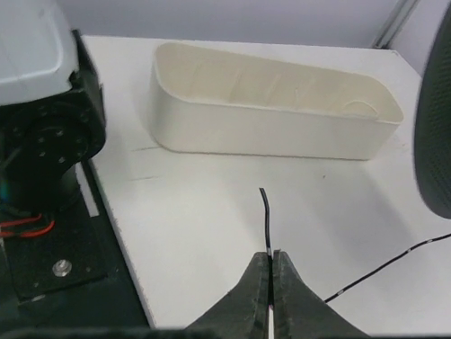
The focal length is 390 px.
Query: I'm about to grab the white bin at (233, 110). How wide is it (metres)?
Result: Edge to edge, the white bin at (233, 110) spans 0.127 metres.
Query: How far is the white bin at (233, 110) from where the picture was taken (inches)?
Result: Measured from the camera, the white bin at (233, 110) is 16.4 inches away.
